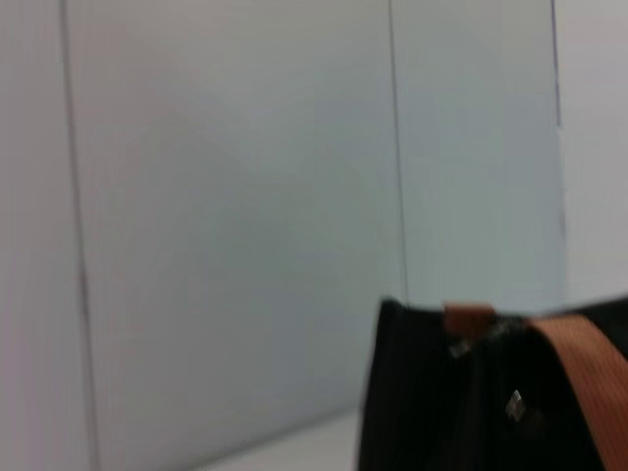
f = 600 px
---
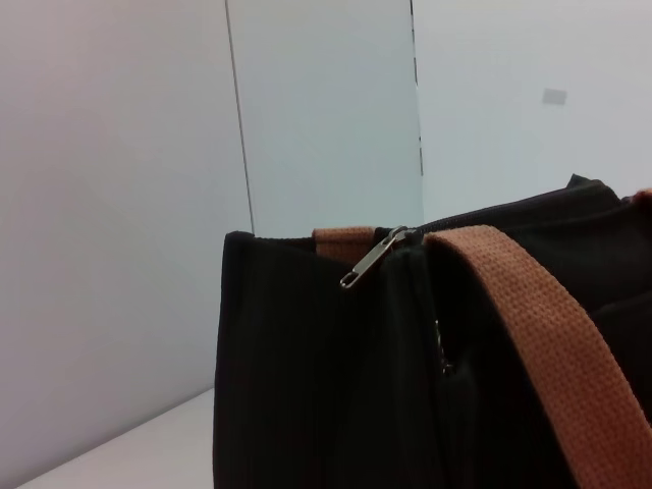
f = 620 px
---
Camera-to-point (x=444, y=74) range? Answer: 945 mm
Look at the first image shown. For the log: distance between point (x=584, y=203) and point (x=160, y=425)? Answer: 778 mm
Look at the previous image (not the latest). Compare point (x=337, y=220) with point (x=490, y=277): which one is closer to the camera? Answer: Point (x=337, y=220)
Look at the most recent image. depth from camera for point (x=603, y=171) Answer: 859 mm
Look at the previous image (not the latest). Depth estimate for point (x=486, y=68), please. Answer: 901 mm
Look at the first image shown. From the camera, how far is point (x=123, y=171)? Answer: 555 mm
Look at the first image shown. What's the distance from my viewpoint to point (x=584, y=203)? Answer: 1009 mm
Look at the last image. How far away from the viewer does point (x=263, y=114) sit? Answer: 700 mm
